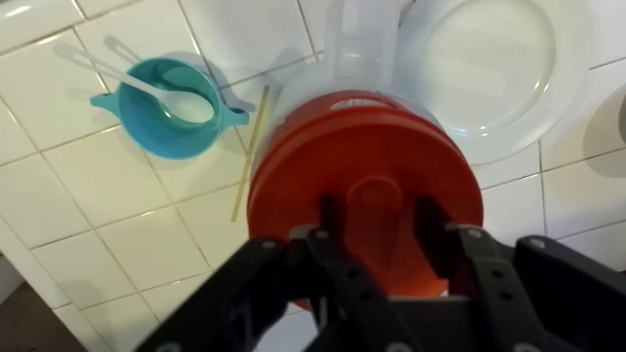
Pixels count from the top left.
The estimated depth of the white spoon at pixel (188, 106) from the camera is 37.5 cm.
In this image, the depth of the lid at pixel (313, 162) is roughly 15.7 cm.
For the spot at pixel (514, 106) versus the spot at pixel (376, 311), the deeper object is the spot at pixel (514, 106).
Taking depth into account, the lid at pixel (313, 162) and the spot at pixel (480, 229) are 7.1 cm apart.
